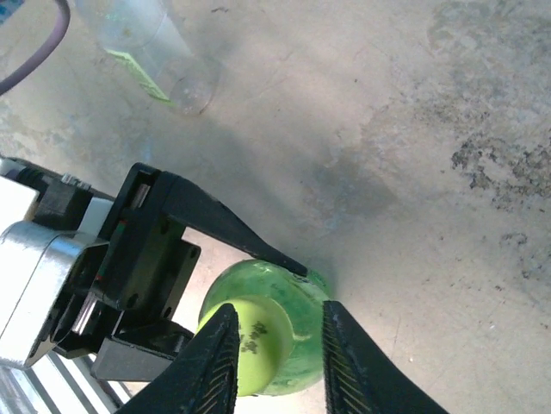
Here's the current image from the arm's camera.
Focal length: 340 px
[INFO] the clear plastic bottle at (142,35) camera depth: 11.1 in.
